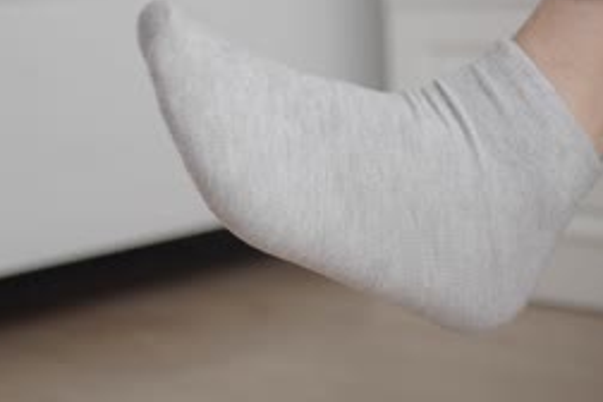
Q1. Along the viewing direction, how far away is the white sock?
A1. 4.4 feet

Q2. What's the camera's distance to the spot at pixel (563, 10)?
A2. 4.5 feet

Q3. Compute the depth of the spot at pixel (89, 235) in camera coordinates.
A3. 6.6 feet

